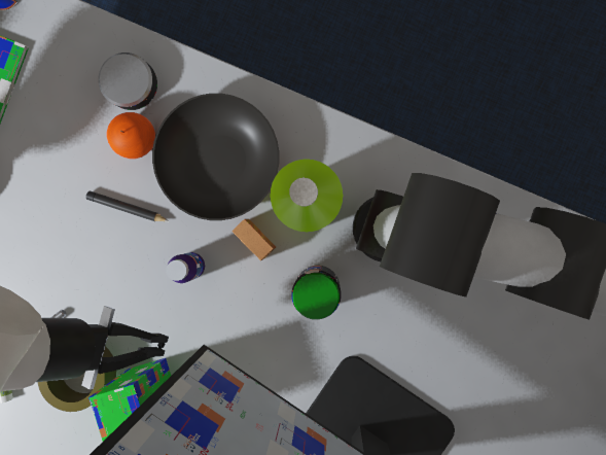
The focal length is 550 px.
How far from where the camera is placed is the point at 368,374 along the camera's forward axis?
0.887 meters

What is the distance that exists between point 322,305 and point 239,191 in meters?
0.242

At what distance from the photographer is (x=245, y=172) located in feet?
2.952

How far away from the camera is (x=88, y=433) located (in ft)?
3.017

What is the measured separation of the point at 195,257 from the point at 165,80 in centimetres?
29.3

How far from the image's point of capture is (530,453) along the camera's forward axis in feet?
2.903

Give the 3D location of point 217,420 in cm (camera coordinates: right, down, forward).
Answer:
(-8.8, 19.9, 57.0)

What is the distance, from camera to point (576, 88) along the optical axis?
5.538 ft

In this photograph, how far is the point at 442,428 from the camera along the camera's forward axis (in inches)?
34.71

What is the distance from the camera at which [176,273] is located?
81.9cm

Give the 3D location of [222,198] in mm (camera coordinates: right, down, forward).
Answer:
(-129, -47, 897)

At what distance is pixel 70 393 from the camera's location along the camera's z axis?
90.5cm

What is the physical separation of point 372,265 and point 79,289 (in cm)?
48.2

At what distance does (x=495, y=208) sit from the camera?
0.471m

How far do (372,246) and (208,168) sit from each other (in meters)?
0.316

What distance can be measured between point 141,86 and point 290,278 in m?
0.382

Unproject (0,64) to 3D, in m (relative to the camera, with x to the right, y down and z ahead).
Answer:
(-0.485, -0.261, 0.910)
